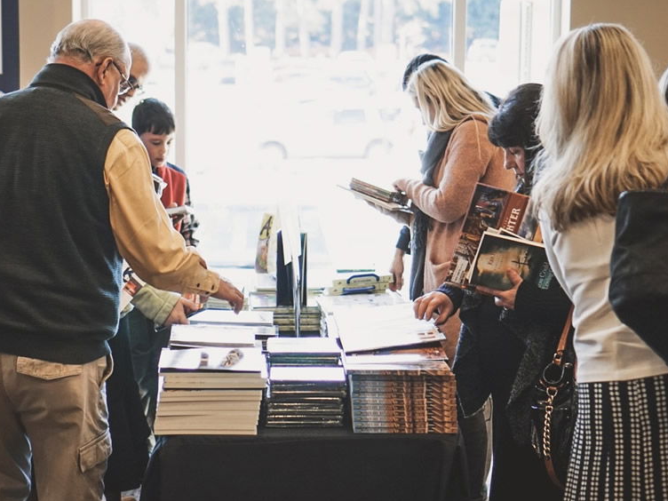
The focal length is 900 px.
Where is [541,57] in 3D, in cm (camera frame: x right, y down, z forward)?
(98, -91, 428)

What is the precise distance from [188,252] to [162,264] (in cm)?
7

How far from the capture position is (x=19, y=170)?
1.91 m

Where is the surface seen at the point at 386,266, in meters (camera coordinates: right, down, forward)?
(0.25, 0.08, 4.26)

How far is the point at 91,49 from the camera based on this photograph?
2.07m

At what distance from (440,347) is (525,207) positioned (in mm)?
393

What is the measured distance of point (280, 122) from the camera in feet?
13.9

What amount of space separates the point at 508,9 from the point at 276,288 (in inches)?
84.3

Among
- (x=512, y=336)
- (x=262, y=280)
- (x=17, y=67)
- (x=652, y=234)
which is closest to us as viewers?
(x=652, y=234)

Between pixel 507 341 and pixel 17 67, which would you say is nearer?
pixel 507 341

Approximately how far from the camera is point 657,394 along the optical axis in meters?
1.55

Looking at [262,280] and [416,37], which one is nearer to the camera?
[262,280]

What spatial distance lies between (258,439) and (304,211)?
2370mm

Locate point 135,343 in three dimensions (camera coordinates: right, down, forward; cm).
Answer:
(-59, 28, 267)

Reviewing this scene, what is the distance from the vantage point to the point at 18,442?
2066mm

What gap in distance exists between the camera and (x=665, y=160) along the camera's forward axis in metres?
1.55

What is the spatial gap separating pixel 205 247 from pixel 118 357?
5.59 ft

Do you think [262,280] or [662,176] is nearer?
[662,176]

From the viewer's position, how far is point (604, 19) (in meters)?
4.04

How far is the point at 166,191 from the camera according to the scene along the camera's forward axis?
3.17m

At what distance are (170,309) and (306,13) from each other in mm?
2111

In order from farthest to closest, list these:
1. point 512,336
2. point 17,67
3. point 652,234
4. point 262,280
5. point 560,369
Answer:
1. point 17,67
2. point 262,280
3. point 512,336
4. point 560,369
5. point 652,234

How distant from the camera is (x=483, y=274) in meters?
2.04
